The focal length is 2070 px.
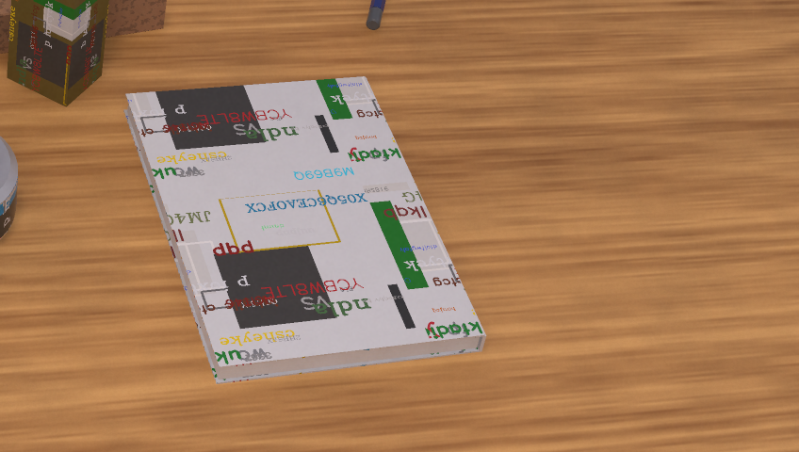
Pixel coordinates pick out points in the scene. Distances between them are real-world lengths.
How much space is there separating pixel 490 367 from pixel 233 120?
214 millimetres

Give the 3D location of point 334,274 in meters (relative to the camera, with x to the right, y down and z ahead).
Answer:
(-0.034, 0.026, 1.090)

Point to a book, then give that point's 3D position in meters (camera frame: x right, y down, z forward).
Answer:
[298,229], at (-0.054, 0.002, 1.110)

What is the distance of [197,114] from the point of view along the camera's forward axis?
1.164 m

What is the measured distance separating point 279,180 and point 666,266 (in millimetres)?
222

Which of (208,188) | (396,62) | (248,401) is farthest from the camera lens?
(396,62)

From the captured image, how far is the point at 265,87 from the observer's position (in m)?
1.192

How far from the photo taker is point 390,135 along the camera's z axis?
1.181 metres

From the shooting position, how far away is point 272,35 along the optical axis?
4.100ft

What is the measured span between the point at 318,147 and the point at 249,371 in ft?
0.563

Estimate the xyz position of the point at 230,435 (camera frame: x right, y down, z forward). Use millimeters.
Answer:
(-83, 103, 1014)

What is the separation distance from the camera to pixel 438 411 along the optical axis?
1.049m

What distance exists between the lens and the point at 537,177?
119.6 centimetres

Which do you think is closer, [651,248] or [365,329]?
[365,329]

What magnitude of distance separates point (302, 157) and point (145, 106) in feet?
0.307

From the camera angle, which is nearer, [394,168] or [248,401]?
[248,401]

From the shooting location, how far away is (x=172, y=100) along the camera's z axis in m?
1.170

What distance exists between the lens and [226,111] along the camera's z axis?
1.171 metres
